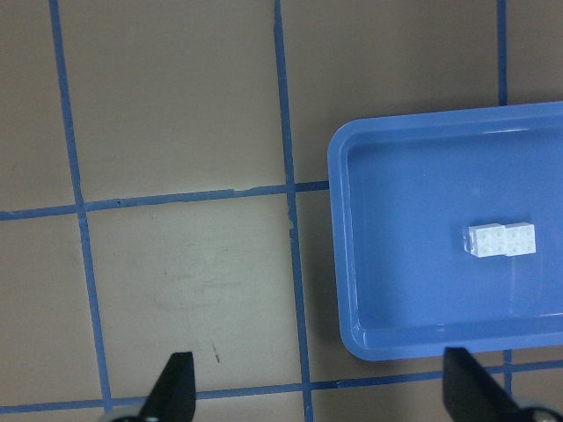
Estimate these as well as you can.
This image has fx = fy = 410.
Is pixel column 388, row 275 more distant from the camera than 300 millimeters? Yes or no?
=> Yes
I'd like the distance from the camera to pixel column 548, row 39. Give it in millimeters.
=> About 443 millimeters
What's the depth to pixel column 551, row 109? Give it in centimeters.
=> About 42.0 centimeters
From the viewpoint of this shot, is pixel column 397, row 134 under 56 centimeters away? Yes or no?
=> Yes
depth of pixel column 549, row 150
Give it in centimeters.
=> About 45.5 centimeters
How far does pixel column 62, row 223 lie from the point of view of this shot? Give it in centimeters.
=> About 46.8 centimeters
